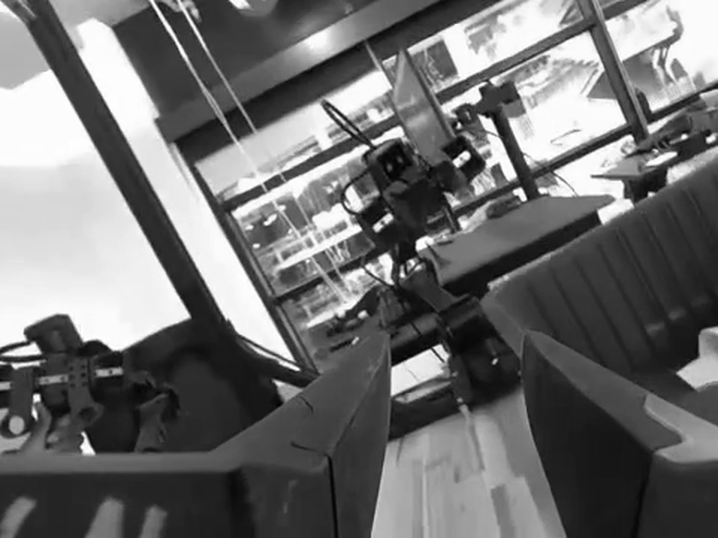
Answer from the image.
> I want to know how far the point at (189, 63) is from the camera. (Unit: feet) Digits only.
11.4
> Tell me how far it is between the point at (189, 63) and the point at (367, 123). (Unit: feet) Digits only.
4.2
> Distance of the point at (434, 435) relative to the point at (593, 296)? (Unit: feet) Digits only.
1.1
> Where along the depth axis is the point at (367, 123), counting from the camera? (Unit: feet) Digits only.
11.4
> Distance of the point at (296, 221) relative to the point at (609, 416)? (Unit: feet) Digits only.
11.8
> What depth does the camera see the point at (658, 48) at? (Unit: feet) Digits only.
10.8
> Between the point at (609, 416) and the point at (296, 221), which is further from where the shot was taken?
point at (296, 221)
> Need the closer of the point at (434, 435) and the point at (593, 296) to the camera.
point at (593, 296)
